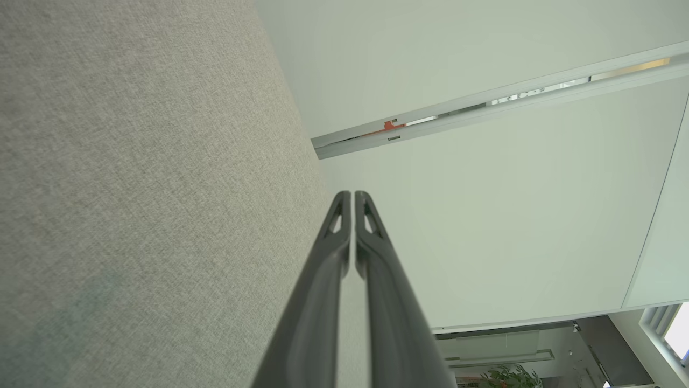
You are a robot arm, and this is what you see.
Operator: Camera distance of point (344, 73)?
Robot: 26.6 in
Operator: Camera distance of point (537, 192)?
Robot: 30.9 in
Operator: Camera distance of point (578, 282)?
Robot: 37.4 in
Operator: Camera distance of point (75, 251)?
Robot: 4.6 in
